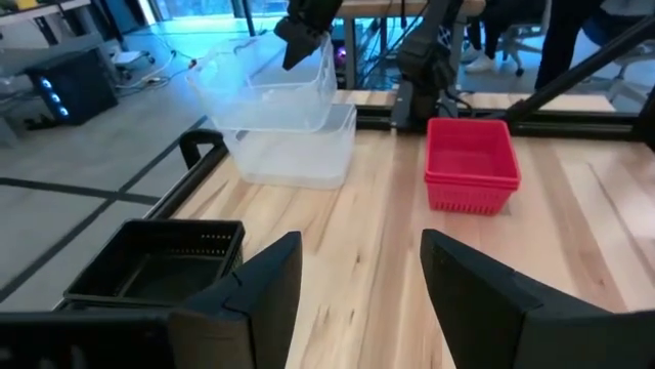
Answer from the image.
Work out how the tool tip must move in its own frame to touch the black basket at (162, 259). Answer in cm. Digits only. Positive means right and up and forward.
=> [-22.8, -17.6, 27.0]
